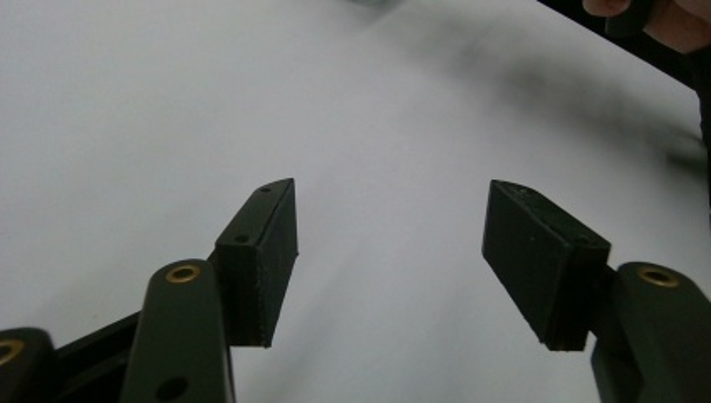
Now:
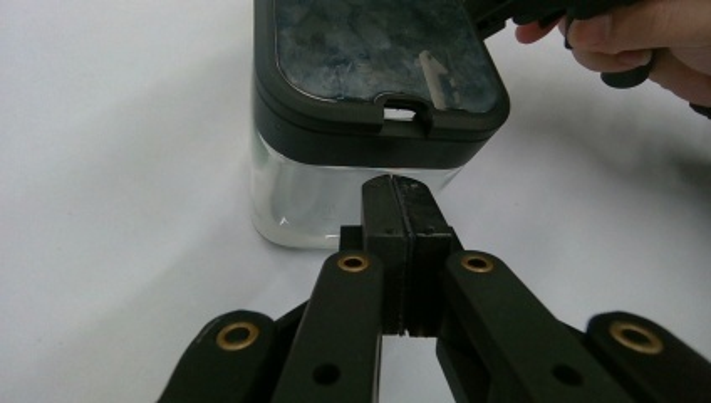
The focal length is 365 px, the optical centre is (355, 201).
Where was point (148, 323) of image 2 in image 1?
hidden
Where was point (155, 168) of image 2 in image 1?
[226, 176]
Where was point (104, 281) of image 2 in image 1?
hidden
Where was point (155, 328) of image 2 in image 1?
hidden
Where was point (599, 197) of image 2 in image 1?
[588, 188]
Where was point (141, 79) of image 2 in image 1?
[202, 100]
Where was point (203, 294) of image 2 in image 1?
hidden
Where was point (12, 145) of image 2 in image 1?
[110, 160]
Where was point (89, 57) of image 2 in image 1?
[157, 83]
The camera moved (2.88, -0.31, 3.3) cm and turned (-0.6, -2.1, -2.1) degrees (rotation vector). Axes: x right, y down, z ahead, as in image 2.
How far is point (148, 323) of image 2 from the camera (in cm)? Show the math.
Match in image 1: hidden, so can't triangulate
Depth ≈ 13.0 cm
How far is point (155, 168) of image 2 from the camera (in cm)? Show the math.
Match in image 1: (226, 176)
Lens distortion: small
Corrected for the turn = (226, 176) rotated by (0.6, 2.1, 2.1) degrees = (242, 168)
Parallax in x = 242 − 155 = 87 px
Pixels from centre = 242 − 355 = -113 px
Depth = (focal length × move right − pixels from centre × move ahead) ÷ parallax = (365 × 2.88 − (-113) × 3.3) ÷ 87 = (1051.2 − (-372.9)) ÷ 87 = 1424.1 ÷ 87 = 16.4 cm
